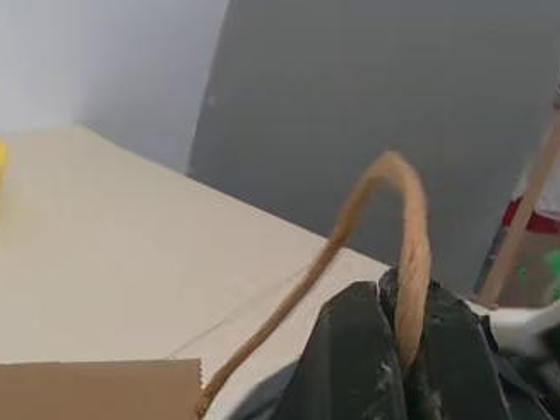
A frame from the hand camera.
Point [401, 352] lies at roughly 7.0 cm from the camera.
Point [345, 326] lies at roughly 7.3 cm from the camera.
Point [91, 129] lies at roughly 86.4 cm from the camera.
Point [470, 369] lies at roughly 6.6 cm from the camera.
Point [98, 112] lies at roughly 86.4 cm from the camera.
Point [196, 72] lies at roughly 97.9 cm from the camera.
